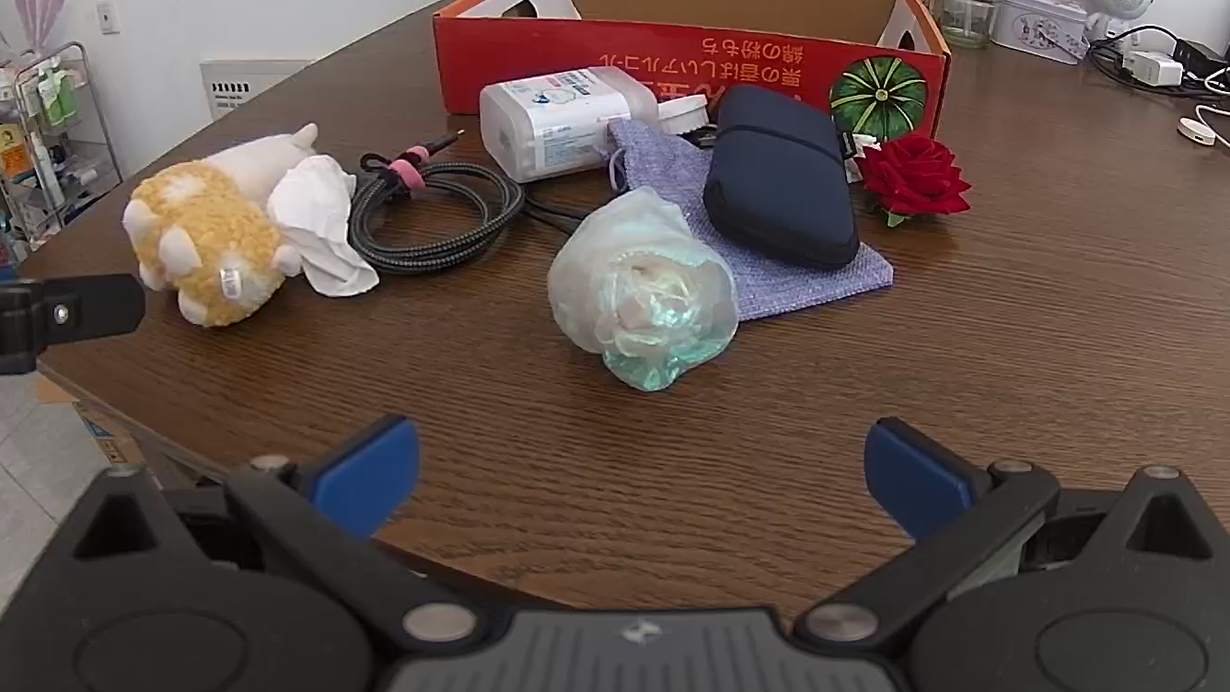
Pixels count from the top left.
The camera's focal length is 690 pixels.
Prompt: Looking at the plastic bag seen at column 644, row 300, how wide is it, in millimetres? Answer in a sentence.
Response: The plastic bag seen at column 644, row 300 measures 55 millimetres across.

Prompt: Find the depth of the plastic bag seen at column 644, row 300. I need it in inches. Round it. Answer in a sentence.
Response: From the lens, the plastic bag seen at column 644, row 300 is about 9 inches away.

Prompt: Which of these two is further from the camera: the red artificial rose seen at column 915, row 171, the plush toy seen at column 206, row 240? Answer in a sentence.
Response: Checking the red artificial rose seen at column 915, row 171 against the plush toy seen at column 206, row 240, the farther from the camera turns out to be the red artificial rose.

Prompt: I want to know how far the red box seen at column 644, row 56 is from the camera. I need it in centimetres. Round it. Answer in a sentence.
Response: Relative to the camera, the red box seen at column 644, row 56 sits at a depth of 40 centimetres.

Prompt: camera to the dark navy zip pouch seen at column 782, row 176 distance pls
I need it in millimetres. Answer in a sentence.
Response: The dark navy zip pouch seen at column 782, row 176 sits 303 millimetres from the camera.

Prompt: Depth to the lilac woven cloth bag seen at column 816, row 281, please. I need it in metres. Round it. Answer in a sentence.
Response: The lilac woven cloth bag seen at column 816, row 281 is at a depth of 0.29 metres.

